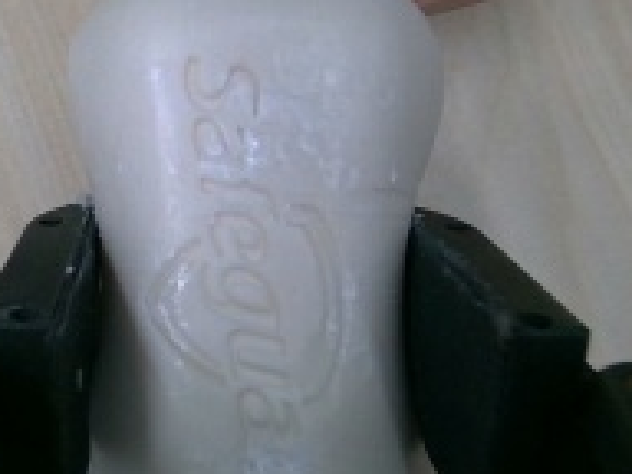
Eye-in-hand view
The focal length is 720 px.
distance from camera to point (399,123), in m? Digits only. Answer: 0.076
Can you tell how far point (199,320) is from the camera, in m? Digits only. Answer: 0.070
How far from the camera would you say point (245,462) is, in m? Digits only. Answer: 0.069
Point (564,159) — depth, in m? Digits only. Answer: 0.182
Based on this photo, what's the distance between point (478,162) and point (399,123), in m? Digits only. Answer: 0.107
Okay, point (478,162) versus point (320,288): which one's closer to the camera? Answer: point (320,288)
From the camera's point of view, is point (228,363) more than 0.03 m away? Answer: yes
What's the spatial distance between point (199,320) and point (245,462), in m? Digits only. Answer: 0.014
